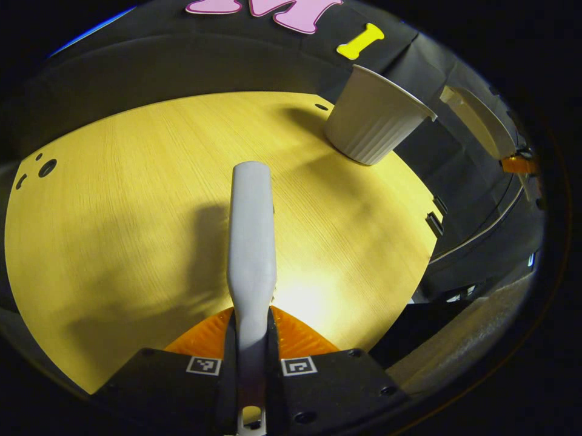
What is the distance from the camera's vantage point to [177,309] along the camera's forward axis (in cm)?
16.5

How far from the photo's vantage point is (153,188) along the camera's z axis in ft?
0.73

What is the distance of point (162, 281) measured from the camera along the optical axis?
0.17 meters

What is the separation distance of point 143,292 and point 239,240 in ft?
0.50

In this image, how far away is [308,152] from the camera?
38.1 cm

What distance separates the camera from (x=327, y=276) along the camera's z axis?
0.26m

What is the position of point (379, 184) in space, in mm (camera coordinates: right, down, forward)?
(215, -90, 427)

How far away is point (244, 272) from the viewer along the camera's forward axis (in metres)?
0.12

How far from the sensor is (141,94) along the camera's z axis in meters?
0.24

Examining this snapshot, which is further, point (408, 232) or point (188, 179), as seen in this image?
point (408, 232)

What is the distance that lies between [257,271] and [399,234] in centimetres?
35.5

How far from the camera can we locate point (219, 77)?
1.090ft

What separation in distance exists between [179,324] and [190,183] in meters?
0.22

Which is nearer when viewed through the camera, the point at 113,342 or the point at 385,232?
the point at 113,342

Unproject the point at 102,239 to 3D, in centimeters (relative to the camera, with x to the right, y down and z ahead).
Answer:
(-23.8, 3.0, 15.9)

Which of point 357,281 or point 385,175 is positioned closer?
point 357,281

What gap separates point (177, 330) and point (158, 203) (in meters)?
0.19
